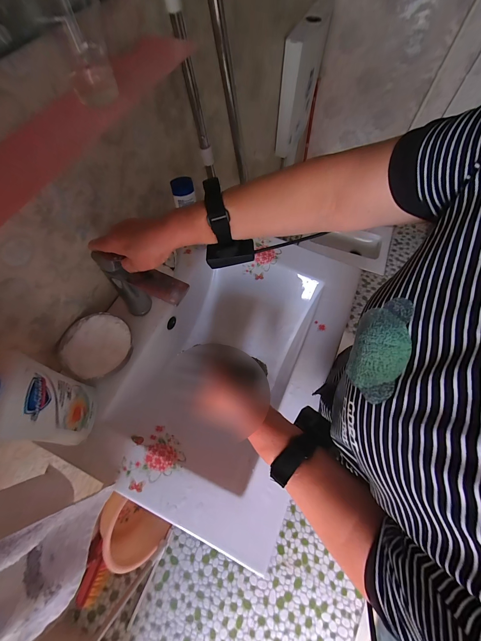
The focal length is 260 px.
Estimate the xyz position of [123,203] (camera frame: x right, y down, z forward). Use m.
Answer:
(-0.213, -0.214, 0.479)

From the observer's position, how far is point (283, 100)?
1.069 meters

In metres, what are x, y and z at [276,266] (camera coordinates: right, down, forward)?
(0.085, -0.127, 0.621)

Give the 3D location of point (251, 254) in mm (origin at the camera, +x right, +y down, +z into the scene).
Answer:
(16, -95, 375)

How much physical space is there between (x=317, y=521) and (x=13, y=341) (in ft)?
1.516

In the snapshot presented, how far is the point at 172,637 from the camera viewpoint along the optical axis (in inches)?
36.36

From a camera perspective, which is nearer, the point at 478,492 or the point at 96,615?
the point at 478,492

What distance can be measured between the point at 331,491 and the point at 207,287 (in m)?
0.495

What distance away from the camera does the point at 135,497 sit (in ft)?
1.349

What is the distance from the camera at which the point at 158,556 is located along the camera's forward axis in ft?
3.210

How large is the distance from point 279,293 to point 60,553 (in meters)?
0.584

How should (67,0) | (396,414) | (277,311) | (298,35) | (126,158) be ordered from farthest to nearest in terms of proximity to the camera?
1. (298,35)
2. (277,311)
3. (126,158)
4. (67,0)
5. (396,414)

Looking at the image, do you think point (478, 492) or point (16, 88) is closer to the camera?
point (478, 492)

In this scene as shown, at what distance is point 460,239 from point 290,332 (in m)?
0.466

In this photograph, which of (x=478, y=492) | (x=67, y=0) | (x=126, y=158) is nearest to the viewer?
(x=478, y=492)

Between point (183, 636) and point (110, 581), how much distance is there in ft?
1.056

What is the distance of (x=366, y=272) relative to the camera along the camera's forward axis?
165.8cm

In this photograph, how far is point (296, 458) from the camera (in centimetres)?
31.0

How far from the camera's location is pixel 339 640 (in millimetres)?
917

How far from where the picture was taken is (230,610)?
95.5 cm

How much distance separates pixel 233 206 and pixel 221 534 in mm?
462

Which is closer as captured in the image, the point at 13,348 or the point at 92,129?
the point at 92,129

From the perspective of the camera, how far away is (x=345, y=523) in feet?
0.859
